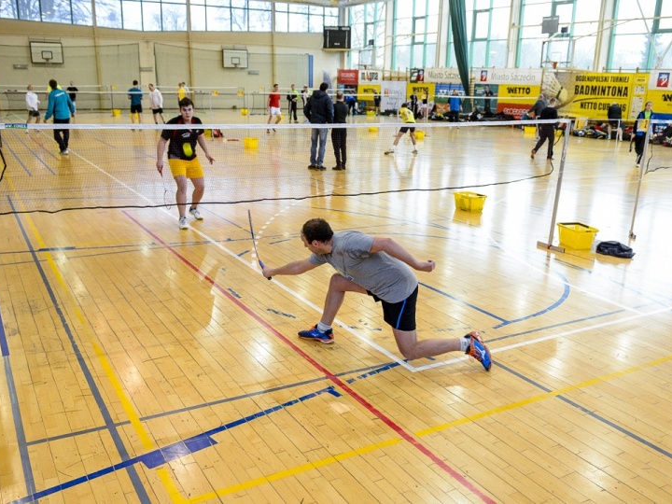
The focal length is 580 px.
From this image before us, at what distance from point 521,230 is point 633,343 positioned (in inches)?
190

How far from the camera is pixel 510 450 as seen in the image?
14.2 feet

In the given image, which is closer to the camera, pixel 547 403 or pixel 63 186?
pixel 547 403

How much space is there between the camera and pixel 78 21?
36.8 m

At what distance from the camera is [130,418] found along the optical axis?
4.59 m

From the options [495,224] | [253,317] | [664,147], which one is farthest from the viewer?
[664,147]

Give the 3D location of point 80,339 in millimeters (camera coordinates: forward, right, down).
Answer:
(5909, -2606, 891)

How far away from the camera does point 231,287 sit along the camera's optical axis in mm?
7523

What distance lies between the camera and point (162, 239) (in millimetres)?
9522

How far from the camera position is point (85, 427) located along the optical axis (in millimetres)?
4451

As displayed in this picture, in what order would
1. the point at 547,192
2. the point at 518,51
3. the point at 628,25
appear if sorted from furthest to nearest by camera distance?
the point at 518,51 → the point at 628,25 → the point at 547,192

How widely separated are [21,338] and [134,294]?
151 cm

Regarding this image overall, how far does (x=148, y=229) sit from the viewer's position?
33.3 ft

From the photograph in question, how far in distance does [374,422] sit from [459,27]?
112 ft

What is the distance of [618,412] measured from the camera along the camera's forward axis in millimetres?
4859

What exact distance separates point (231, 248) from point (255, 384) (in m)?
4.30

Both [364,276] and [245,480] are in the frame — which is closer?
[245,480]

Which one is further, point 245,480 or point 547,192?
point 547,192

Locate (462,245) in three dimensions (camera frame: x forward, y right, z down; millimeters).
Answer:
(9679, 2108, -116)

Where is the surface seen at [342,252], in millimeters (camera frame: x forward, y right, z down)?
(5059, 52, 4)

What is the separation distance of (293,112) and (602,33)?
1664cm

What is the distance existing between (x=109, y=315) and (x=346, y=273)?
299cm

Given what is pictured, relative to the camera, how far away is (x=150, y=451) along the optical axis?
13.8ft
